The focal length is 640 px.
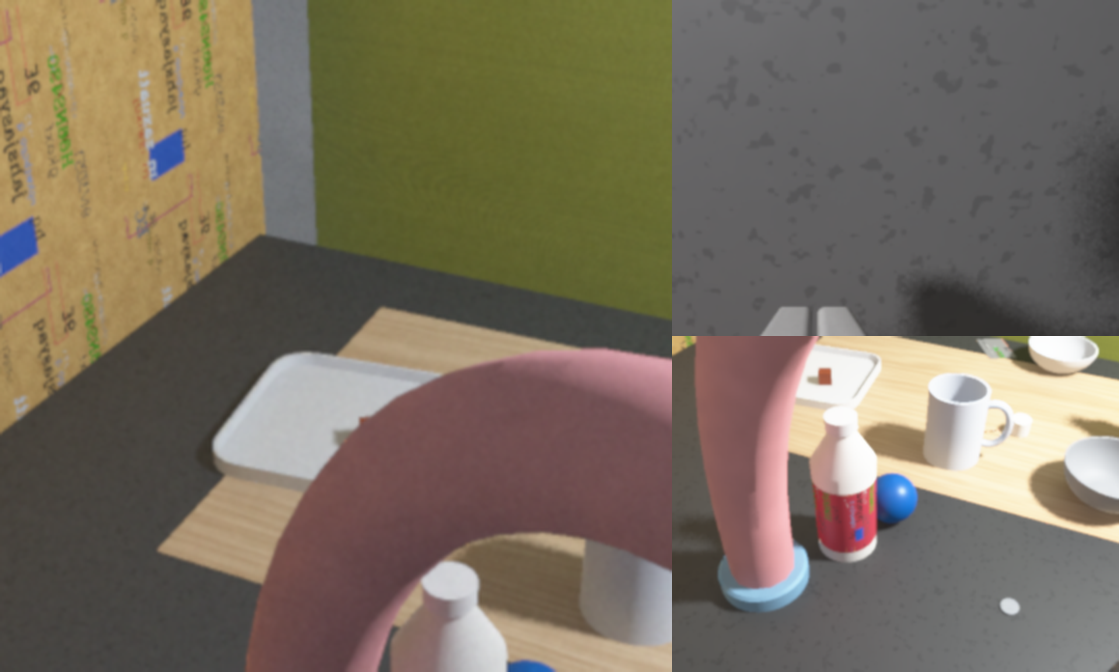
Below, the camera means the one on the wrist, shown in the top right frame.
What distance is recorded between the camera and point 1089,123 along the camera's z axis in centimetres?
19.2

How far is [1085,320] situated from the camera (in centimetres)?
22.7

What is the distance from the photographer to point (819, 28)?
0.558 feet

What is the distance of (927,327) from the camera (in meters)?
0.22

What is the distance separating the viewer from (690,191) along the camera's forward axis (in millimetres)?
187
